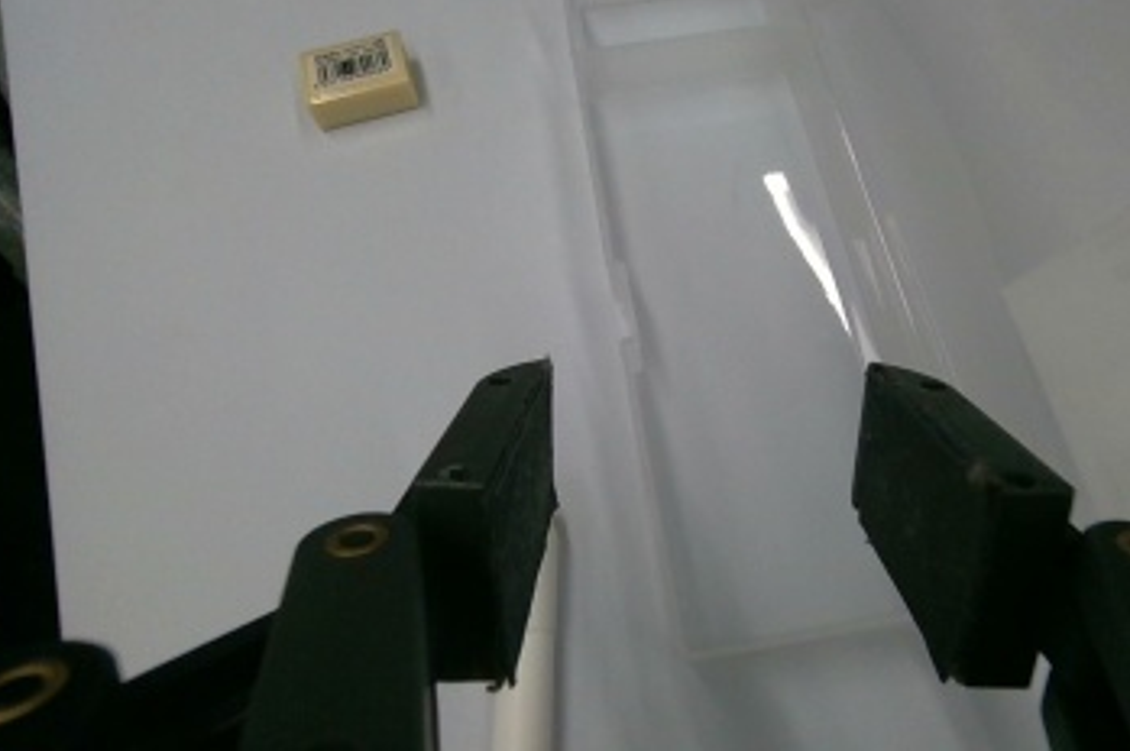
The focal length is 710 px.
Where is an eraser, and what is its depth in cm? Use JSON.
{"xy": [357, 79], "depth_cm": 21.5}
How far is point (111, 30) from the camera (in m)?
0.243
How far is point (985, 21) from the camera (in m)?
0.236
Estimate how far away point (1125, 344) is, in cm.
13.0
